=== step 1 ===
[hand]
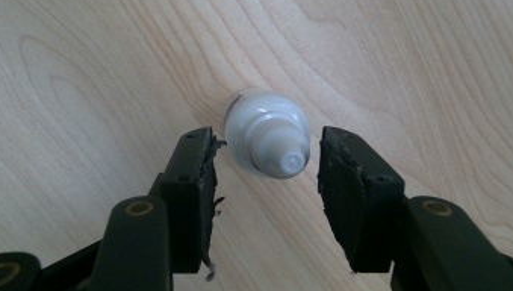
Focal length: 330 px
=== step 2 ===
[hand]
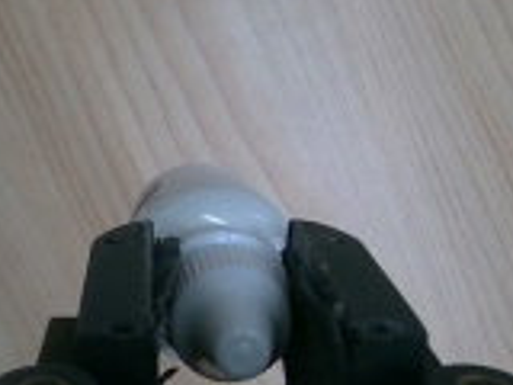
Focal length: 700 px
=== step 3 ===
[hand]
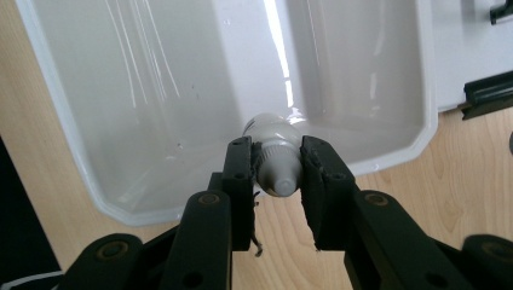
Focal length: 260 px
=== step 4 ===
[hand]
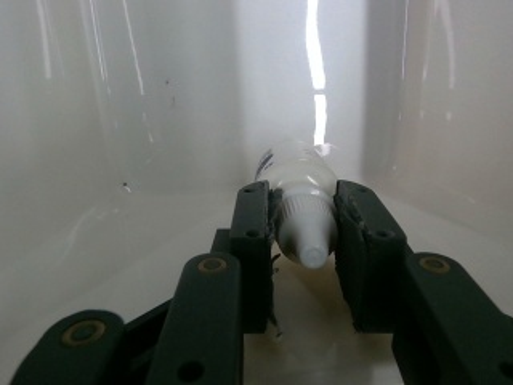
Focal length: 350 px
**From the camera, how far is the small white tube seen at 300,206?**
around 10.0cm

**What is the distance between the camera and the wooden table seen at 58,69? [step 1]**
around 14.7cm

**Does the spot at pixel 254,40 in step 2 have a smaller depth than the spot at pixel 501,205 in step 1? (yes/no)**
no

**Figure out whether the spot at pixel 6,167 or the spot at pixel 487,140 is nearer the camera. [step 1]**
the spot at pixel 6,167

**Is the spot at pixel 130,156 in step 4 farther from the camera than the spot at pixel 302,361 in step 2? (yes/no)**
yes

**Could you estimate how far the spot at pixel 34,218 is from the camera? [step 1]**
around 16.1cm

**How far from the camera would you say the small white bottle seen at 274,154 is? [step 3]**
around 10.0cm

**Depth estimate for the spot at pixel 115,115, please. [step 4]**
around 17.1cm

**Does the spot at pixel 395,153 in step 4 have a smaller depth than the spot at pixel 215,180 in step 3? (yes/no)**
no

